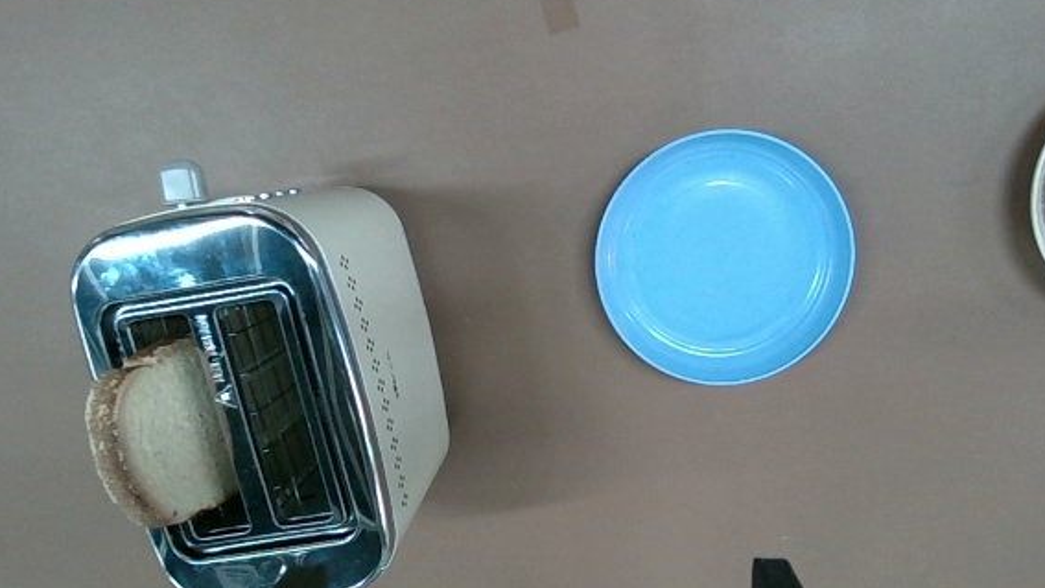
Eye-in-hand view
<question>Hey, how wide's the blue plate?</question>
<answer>19.8 cm</answer>
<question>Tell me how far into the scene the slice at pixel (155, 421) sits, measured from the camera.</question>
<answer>39.2 cm</answer>
